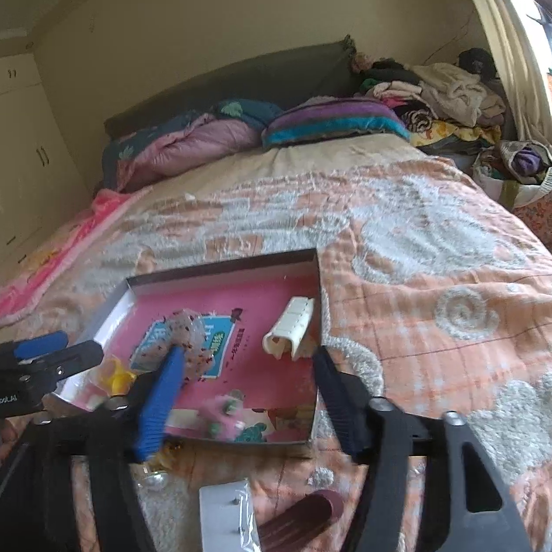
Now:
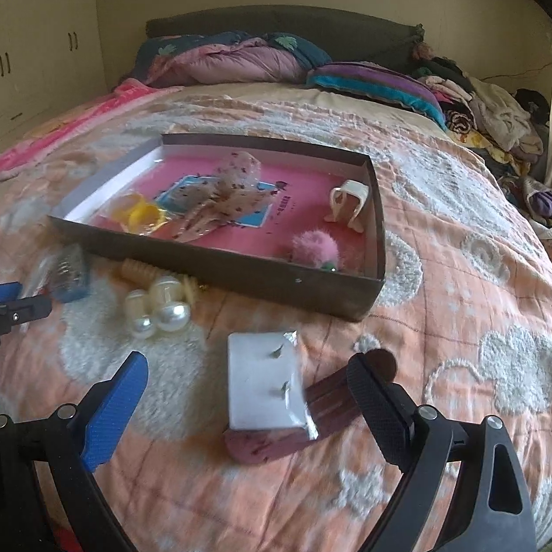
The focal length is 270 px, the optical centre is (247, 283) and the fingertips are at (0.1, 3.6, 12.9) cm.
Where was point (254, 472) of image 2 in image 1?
out of view
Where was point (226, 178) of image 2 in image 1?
[176, 338]
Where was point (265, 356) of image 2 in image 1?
[226, 504]
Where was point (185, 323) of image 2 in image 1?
[166, 483]
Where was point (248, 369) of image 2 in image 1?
[213, 515]
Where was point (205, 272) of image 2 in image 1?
[172, 440]
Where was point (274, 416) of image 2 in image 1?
[233, 550]
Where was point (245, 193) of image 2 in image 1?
[194, 352]
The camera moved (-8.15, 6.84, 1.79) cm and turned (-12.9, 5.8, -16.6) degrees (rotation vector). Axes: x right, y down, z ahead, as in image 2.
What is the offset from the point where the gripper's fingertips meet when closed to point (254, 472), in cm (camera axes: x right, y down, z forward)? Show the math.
In image 1: out of view, so can't triangulate
Depth ~ 11.8 cm
Right of the camera ~ 0.4 cm
Down from the camera ~ 10.1 cm
Offset = (right, down, depth) - fingertips = (0.4, 10.1, 11.8) - (0.1, 3.6, 12.9) = (0.3, 6.5, -1.1) cm
Between the fingers? no
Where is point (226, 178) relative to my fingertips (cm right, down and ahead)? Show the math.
In image 1: (176, 338)
Lens distortion: small
Without the rotation = (176, 338) rotated by (12.9, -5.8, 16.6) degrees = (143, 251)
Shift in x = 143 - 226 = -83 px
Pixels from centre = 143 - 247 = -104 px
Depth = (focal length * move right - pixels from centre * move ahead) / shift = (270 * (-8.15) - (-104) * 1.79) / (-83) = (-2200.5 - (-186.16)) / (-83) = -2014.34 / (-83) = 24.3 cm
Right of the camera ~ -2.0 cm
Down from the camera ~ -10.0 cm
Offset = (right, down, depth) - fingertips = (-2.0, -10.0, 24.3) - (0.1, 3.6, 12.9) = (-2.1, -13.6, 11.4) cm
Between the fingers? no
